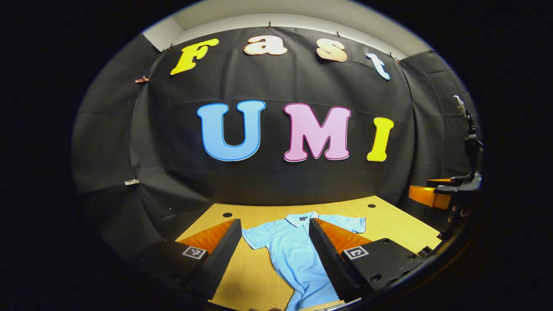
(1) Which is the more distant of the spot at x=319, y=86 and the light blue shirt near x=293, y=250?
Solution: spot at x=319, y=86
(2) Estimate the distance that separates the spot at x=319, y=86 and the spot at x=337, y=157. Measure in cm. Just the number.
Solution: 42.7
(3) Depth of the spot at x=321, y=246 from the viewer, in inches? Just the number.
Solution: 3.8
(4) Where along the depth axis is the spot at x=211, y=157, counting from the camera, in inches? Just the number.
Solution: 24.9
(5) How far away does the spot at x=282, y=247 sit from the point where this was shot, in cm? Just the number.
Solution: 39.2
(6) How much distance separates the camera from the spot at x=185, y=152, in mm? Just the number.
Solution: 616
